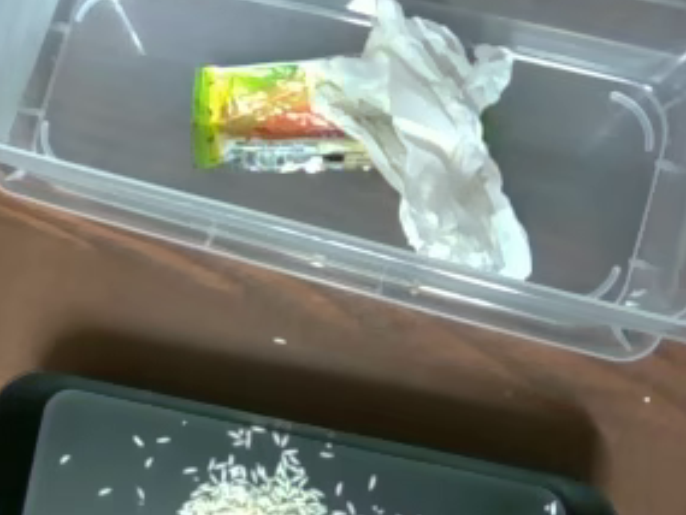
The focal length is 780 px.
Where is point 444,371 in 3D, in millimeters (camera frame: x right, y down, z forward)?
(45, 53, 374)

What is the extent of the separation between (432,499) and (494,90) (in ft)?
0.605

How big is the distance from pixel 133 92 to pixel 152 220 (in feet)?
0.218

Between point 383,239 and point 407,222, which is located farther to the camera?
point 383,239

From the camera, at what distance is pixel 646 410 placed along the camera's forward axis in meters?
0.372

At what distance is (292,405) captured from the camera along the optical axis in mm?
371

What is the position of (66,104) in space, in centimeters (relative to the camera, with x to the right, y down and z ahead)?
(-14.2, -7.9, 38.8)

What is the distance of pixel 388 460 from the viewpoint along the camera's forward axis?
0.363 m

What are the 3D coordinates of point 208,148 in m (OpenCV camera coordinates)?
(-0.063, -0.050, 0.359)

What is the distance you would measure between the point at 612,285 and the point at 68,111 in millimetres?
273

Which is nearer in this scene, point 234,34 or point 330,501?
point 330,501

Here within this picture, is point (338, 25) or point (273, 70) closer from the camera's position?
point (273, 70)

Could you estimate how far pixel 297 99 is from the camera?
35.7cm

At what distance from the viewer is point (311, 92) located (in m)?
0.353

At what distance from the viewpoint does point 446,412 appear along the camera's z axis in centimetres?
37.1

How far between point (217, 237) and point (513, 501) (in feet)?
0.599

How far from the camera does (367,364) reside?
0.374m

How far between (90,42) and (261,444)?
0.725 feet

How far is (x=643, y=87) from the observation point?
388mm

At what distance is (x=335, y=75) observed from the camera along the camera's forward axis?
336mm

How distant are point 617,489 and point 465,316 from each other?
0.099 meters
